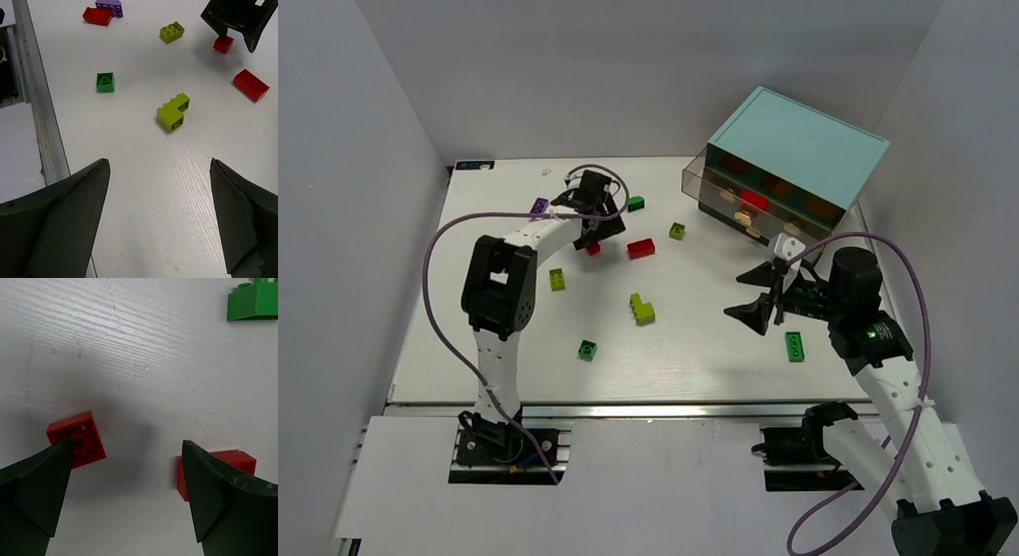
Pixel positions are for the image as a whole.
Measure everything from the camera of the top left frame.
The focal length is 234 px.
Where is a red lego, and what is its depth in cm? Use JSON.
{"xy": [97, 14], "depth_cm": 54.0}
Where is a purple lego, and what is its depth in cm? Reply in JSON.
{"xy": [110, 7], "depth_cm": 54.2}
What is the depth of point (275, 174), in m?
0.40
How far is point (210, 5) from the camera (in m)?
0.41
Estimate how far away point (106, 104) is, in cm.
45.4
